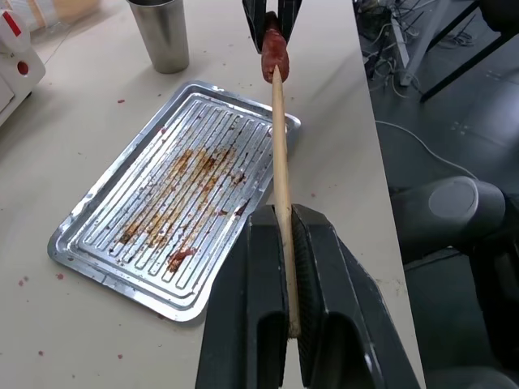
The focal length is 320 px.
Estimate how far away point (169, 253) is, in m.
0.239
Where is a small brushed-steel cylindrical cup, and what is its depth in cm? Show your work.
Location: (161, 34)
Edge pixels: (142, 37), (186, 32)
Apparent span = √((186 - 142)² + (37 - 32)²) = 44 px
True span ≈ 4.7 cm
Depth = focal length × true span / apparent span = 320 × 4.7 / 44 = 34.2 cm
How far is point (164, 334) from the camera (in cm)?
20.8
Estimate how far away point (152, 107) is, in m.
0.343
